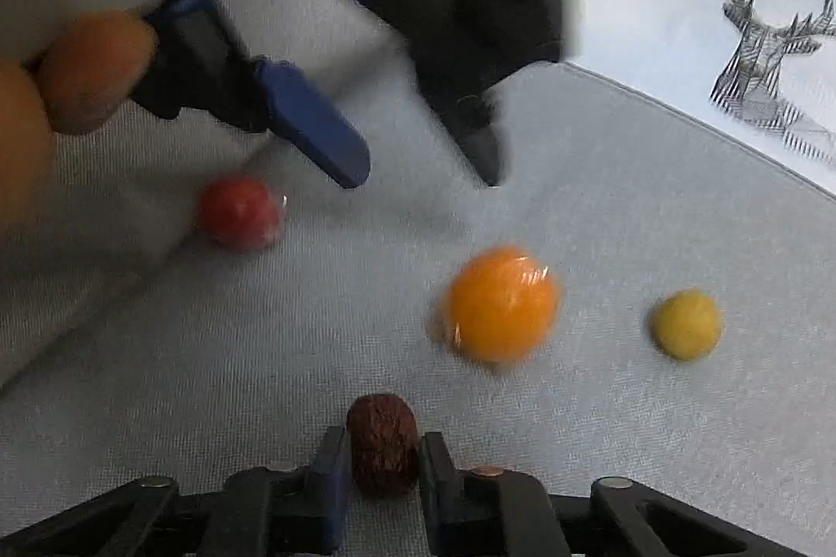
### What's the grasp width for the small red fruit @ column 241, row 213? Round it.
4 centimetres

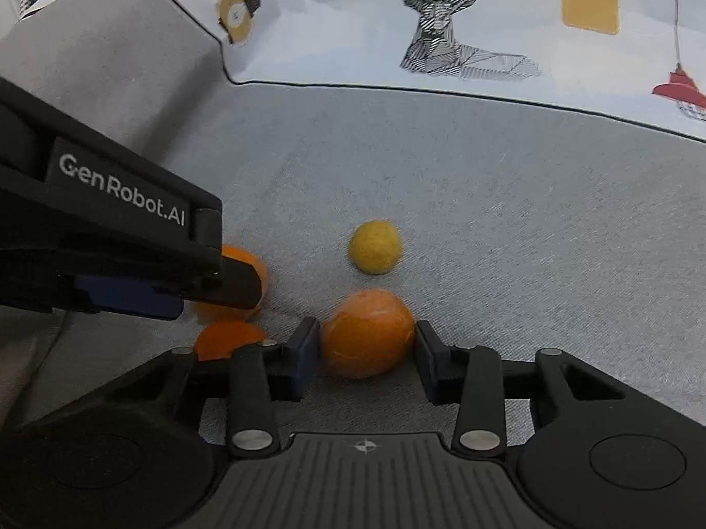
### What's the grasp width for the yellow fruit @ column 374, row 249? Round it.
3 centimetres

